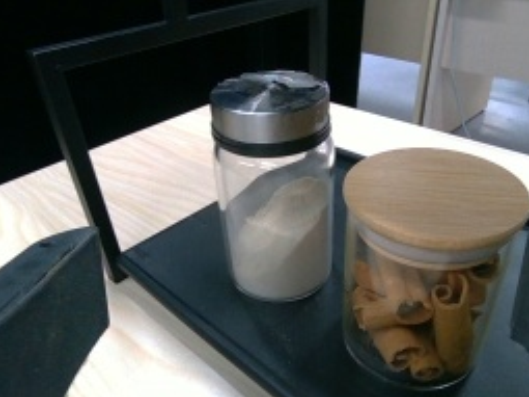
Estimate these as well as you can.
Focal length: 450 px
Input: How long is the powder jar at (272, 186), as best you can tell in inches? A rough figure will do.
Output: 4 inches
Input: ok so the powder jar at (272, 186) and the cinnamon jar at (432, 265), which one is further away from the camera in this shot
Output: the powder jar
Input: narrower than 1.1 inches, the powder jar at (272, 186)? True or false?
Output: false
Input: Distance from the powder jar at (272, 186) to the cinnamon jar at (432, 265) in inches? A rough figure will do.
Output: 3 inches
